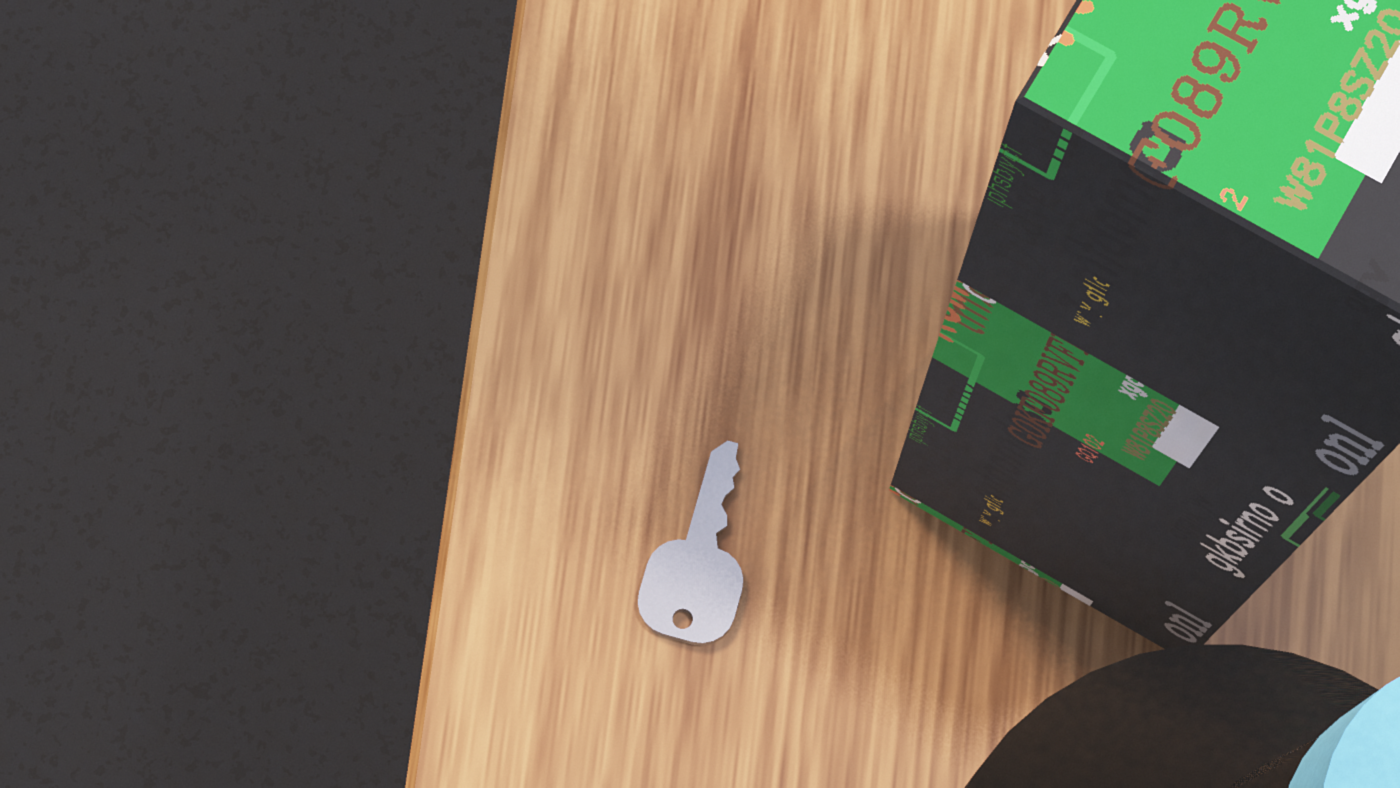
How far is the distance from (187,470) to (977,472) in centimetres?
75.0

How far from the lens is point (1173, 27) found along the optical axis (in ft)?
1.192

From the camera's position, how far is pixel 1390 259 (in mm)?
355

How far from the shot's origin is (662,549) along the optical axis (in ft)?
1.810

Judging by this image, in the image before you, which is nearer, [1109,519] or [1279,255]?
[1279,255]

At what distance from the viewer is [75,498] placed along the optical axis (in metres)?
1.210

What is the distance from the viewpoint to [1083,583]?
541 millimetres

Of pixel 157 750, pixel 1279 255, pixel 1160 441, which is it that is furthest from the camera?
pixel 157 750

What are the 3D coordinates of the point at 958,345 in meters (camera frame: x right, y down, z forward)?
(0.042, -0.008, 0.458)

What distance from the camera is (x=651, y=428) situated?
56.1cm

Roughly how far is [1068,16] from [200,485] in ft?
2.926

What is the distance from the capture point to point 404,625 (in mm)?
1197

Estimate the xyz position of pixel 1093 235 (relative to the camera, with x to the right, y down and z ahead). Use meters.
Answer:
(0.053, -0.022, 0.386)

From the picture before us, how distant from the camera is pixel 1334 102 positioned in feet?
1.184

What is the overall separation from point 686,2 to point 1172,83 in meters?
0.237

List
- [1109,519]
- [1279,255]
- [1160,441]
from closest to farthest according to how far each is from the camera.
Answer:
[1279,255], [1160,441], [1109,519]

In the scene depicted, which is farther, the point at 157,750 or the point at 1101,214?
the point at 157,750

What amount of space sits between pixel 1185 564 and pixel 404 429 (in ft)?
2.482

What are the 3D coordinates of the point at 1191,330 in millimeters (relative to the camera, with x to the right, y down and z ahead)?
(69, -9, 397)

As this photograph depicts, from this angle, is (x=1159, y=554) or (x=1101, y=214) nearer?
(x=1101, y=214)

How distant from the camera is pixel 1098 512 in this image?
0.496 m

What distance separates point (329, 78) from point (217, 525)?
20.8 cm

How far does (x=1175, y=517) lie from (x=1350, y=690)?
0.417 ft
